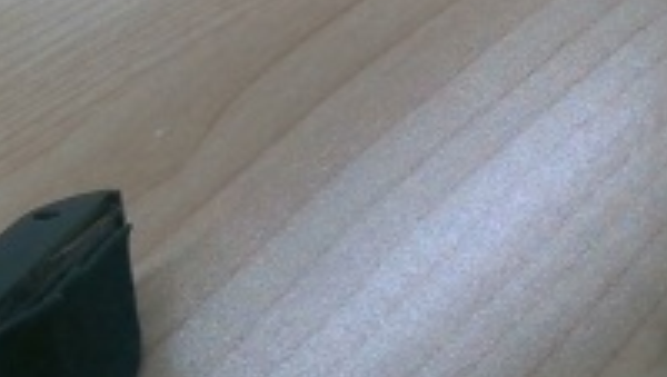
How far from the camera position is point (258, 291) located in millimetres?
104

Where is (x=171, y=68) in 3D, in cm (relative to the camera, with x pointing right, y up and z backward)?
(-2.7, 2.0, -12.5)

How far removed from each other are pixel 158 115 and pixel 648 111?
0.264 feet

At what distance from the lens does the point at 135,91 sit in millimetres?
123

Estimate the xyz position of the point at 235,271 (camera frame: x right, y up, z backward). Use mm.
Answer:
(-14, -12, -106)

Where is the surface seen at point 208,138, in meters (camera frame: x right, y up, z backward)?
(-0.020, 0.008, -0.118)

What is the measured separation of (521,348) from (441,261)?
1.7cm

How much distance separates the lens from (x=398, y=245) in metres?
0.11

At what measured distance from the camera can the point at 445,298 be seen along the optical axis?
0.10 m

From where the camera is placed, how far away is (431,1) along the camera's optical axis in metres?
0.13

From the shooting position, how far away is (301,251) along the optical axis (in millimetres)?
107

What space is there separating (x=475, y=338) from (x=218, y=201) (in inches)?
1.72

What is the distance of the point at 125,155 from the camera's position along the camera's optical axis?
4.59 inches

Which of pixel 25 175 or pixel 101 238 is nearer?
pixel 101 238

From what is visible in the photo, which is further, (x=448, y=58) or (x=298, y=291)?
(x=448, y=58)

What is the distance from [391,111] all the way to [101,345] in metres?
0.06

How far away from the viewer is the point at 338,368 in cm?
9.8

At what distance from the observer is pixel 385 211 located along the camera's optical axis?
0.362ft

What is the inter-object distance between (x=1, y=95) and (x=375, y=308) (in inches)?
2.81

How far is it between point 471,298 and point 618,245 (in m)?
0.02
